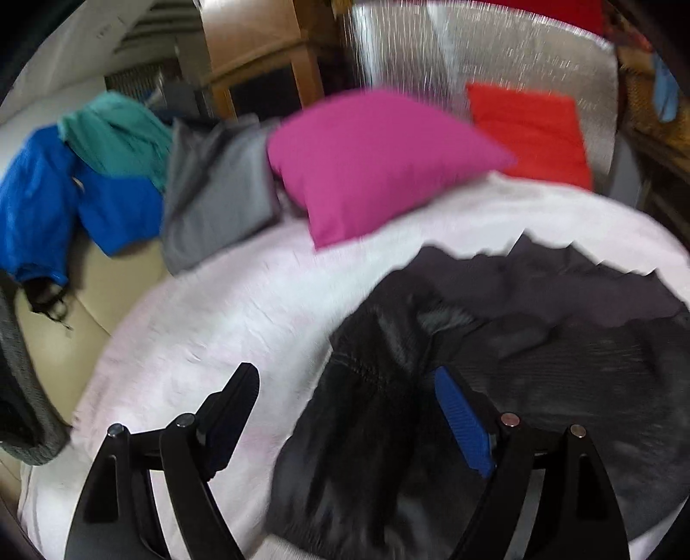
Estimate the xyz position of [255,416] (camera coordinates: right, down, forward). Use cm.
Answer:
(-8.5, 11.4, 22.0)

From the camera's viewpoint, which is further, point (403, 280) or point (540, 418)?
point (403, 280)

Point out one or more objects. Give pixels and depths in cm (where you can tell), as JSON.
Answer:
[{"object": "silver panel", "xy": [474, 51]}, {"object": "dark garment", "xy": [538, 344], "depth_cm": 15.4}, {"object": "red cushion", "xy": [530, 129], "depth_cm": 52.7}, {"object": "grey garment", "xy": [215, 189], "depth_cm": 48.8}, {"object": "bed", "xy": [207, 327], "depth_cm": 33.2}, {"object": "pink pillow", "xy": [370, 159], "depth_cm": 36.8}]

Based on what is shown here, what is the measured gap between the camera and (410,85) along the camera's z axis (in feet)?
2.26

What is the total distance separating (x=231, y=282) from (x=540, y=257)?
44.9 centimetres

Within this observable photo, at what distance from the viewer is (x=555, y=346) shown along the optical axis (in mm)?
141

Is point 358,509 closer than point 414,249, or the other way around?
point 358,509

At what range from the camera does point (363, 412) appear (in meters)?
0.15

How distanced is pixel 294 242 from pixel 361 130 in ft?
0.75

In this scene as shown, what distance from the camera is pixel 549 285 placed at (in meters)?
0.20

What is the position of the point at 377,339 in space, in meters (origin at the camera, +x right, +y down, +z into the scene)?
(0.024, 0.032, 0.191)

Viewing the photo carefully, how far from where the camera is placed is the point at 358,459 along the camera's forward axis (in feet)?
0.43

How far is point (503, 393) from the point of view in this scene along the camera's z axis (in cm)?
13.7

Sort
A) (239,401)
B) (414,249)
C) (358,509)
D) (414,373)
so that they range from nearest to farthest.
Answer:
(239,401), (358,509), (414,373), (414,249)

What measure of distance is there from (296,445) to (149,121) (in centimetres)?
72.5

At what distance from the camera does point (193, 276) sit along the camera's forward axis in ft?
1.44

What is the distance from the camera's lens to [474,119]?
2.059ft

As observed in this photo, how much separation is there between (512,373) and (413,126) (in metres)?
0.42
